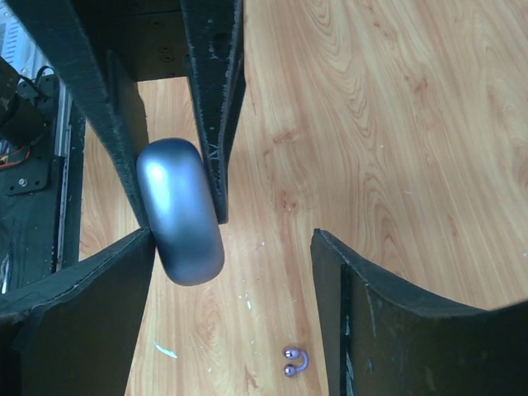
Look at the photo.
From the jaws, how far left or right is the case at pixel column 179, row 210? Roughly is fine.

About 2 centimeters to the left.

